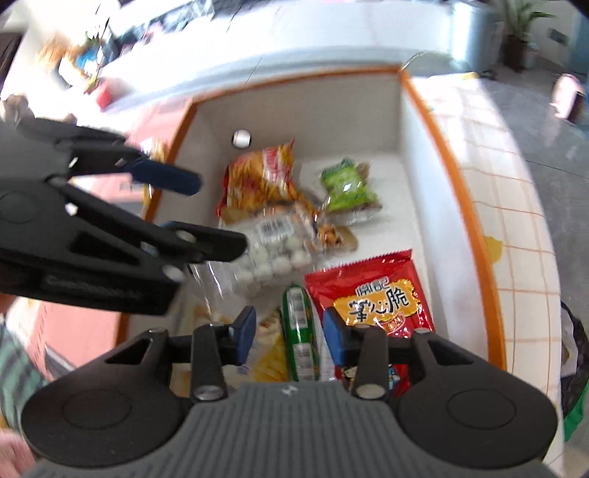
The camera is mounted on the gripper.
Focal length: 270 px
Let me know the depth of the spot at pixel column 150, row 280. Report lengths in centimeters. Answer in JSON.
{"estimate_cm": 9.4}
is the spot at pixel column 235, row 188 closer than 50 centimeters to the camera
Answer in JSON.
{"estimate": true}
is the camera less than 18 centimeters away from the spot at pixel column 222, row 278
Answer in JSON.
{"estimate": false}
the depth at the spot at pixel column 367, row 22? Report lengths in centimeters. Answer in JSON.
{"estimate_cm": 105.7}
Who's farther from the camera here, the spot at pixel column 289, row 98 or the spot at pixel column 455, row 61? Answer in JSON.
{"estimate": "spot at pixel column 455, row 61"}
Please tell me the depth of the spot at pixel column 165, row 123 as seen from the camera. Report lengths in centimeters. Answer in JSON.
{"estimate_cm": 44.3}
I'm wondering how far the spot at pixel column 150, row 280 is from the spot at pixel column 235, row 188. Report lengths in centimeters. Answer in JSON.
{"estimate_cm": 19.5}
